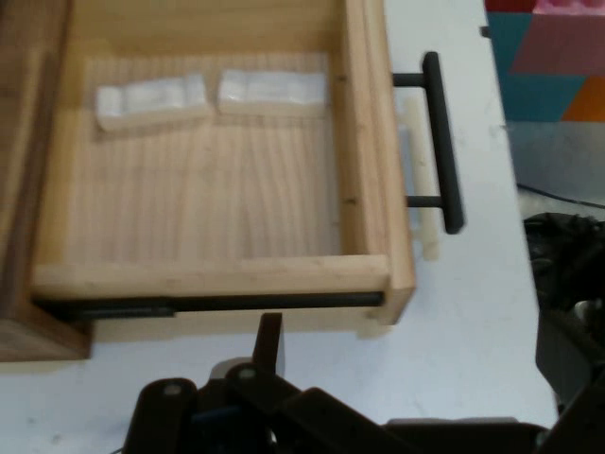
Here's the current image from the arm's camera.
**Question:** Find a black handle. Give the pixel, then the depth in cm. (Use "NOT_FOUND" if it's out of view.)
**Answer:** (442,142), 49.6 cm

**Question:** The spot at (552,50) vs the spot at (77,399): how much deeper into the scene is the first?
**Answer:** 60.8 cm

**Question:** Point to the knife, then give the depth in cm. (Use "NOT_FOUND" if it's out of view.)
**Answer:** NOT_FOUND

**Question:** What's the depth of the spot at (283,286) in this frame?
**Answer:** 41.5 cm

